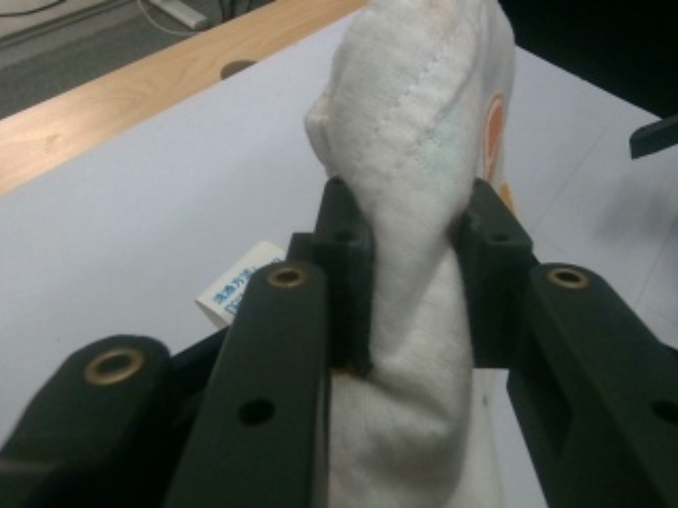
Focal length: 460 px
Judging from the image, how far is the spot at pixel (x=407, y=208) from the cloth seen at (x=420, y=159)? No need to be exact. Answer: 10 mm.
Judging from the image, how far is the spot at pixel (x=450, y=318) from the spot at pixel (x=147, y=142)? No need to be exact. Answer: 345 mm.
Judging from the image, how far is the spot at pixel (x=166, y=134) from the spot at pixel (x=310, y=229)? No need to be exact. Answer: 149 mm.
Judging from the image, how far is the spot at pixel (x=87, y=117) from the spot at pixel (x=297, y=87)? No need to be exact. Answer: 184 mm.
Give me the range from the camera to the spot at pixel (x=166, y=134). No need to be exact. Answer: 377 mm.
